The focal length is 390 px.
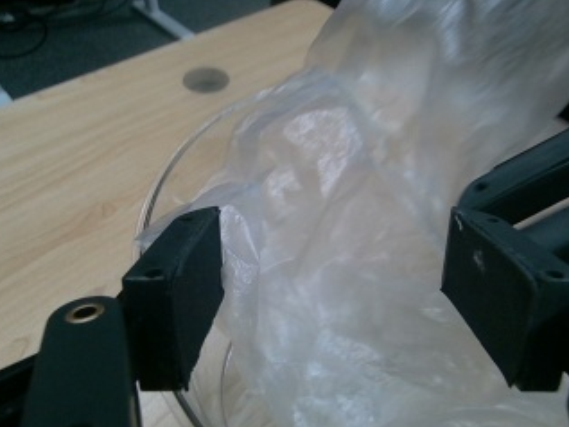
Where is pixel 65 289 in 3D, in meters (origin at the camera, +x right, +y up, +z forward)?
(-0.148, -0.052, 0.266)

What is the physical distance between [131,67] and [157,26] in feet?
5.107

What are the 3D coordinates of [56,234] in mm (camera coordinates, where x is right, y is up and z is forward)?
(-169, -15, 293)

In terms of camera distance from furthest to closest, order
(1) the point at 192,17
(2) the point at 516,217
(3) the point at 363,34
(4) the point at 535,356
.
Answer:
(1) the point at 192,17, (3) the point at 363,34, (2) the point at 516,217, (4) the point at 535,356

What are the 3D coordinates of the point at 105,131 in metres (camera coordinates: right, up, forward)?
(-0.166, 0.076, 0.366)

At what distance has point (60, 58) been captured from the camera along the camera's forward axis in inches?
61.48

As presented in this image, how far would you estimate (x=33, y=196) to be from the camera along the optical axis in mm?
314

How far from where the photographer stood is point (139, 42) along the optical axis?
167.5 centimetres

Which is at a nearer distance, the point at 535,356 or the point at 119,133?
the point at 535,356

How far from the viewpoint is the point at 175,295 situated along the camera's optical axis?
7.0 cm

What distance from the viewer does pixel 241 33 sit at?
500 millimetres

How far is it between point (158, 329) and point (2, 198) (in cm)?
31.3

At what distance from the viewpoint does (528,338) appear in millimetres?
66

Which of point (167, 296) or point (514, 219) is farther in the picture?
point (514, 219)

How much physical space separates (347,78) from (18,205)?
27.9 cm

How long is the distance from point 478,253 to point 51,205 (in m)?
0.319

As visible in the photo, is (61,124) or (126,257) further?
(61,124)

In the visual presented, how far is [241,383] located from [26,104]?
1.110 ft

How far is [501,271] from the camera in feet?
0.246

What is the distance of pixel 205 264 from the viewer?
0.087 meters

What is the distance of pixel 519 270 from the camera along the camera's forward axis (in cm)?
6.9

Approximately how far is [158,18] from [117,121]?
64.62 inches

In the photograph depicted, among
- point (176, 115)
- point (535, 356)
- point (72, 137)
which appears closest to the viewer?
point (535, 356)
